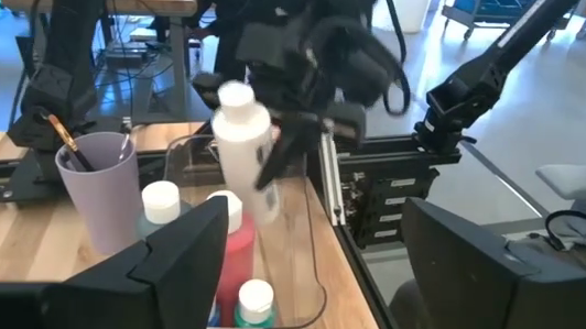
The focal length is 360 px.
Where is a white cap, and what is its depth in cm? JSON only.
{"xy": [160, 194], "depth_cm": 27.5}
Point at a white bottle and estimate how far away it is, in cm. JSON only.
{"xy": [242, 118], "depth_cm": 28.8}
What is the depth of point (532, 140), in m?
2.544
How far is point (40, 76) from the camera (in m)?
0.403
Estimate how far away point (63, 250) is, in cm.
42.3
